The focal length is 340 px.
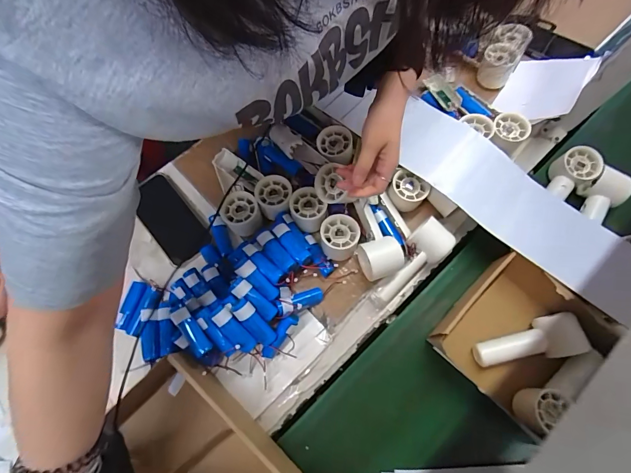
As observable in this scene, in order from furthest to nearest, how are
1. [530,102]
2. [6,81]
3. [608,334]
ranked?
[530,102]
[608,334]
[6,81]

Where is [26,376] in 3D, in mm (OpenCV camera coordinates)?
(-217, 106, 256)

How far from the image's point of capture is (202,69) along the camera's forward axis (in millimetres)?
202

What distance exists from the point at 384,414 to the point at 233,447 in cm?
21.8

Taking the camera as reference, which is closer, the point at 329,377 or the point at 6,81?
the point at 6,81

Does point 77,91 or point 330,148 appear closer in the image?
point 77,91

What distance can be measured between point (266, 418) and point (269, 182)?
344mm

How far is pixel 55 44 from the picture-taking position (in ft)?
0.487

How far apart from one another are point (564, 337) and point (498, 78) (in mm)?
457

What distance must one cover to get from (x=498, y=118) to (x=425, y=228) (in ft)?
0.762

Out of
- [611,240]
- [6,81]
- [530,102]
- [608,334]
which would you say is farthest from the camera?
[530,102]

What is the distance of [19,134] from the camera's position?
0.549ft

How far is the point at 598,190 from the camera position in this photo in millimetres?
539

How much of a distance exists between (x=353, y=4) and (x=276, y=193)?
11.67 inches

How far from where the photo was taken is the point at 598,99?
525 millimetres

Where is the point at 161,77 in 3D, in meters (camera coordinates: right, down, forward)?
(-0.084, -0.087, 0.187)

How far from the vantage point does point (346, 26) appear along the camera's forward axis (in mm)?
293

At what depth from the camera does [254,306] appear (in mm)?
459

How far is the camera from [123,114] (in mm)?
180

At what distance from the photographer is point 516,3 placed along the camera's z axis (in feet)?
1.940

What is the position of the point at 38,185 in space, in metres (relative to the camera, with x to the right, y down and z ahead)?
(-0.154, -0.028, 0.189)

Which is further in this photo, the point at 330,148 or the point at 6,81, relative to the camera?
the point at 330,148

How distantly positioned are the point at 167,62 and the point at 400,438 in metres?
0.519
